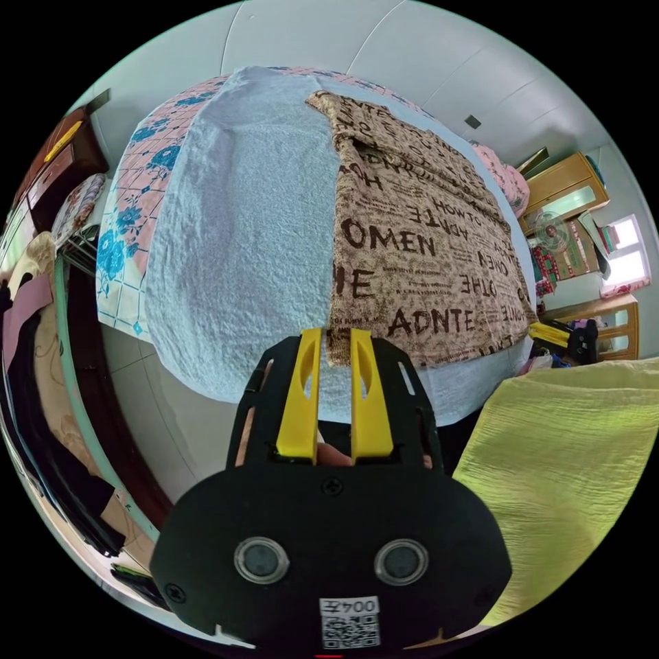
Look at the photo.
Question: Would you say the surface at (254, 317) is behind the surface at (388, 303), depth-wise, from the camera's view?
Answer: no

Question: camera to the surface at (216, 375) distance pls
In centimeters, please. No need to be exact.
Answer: 21 centimeters

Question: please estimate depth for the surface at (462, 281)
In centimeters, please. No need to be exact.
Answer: 36 centimeters

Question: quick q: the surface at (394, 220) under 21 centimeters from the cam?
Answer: no

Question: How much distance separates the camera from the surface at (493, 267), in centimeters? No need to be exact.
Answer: 43 centimeters

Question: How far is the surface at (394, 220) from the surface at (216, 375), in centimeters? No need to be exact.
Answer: 38 centimeters

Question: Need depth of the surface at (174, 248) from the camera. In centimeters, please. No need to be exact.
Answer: 18 centimeters

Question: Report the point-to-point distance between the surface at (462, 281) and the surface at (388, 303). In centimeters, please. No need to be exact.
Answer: 23 centimeters

